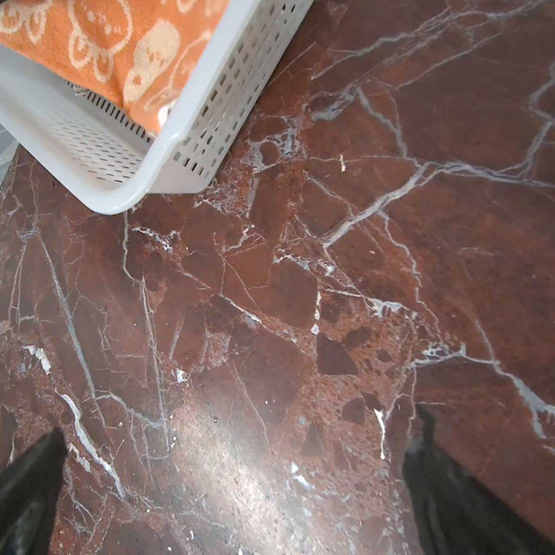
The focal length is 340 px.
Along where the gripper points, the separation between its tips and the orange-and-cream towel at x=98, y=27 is 0.24m.
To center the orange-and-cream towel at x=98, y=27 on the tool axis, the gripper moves 0.10m to the left and 0.11m up.
